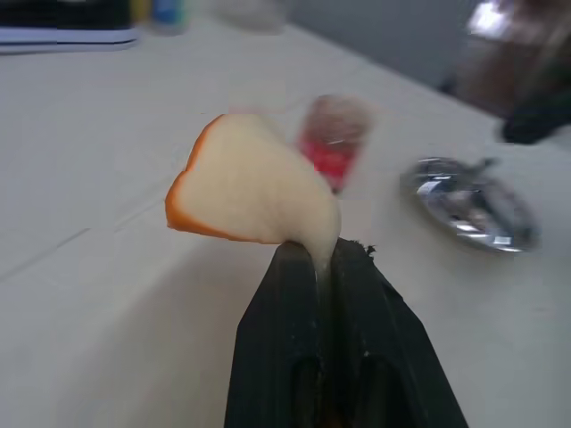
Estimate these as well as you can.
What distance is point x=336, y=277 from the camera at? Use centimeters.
7.4 cm.
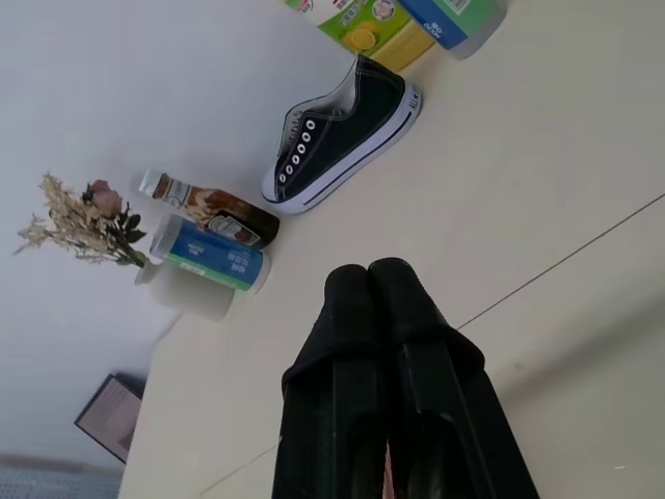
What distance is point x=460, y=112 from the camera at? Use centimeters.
35.4 cm.
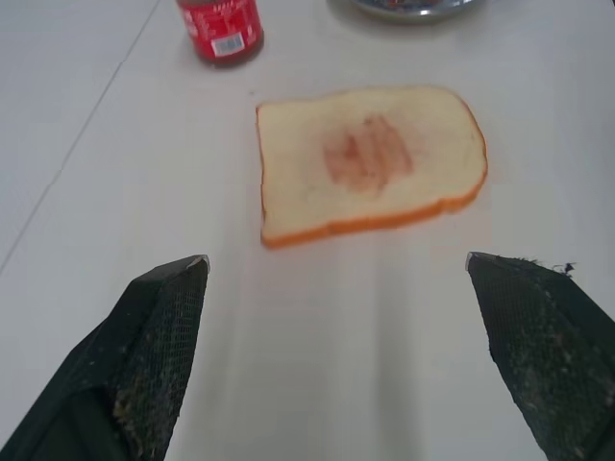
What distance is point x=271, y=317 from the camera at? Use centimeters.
19.2 cm.
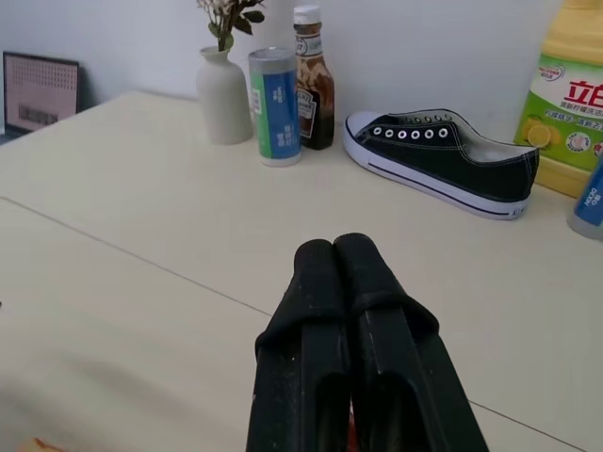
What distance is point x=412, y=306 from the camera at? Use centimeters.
6.7 cm.
